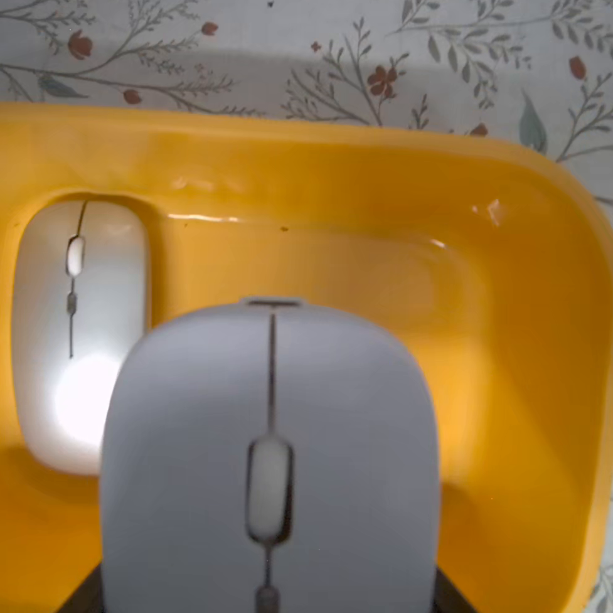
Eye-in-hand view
**Question:** how far is the glossy white mouse at [81, 288] away from the gripper tips
**Answer:** I'd put it at 127 millimetres.

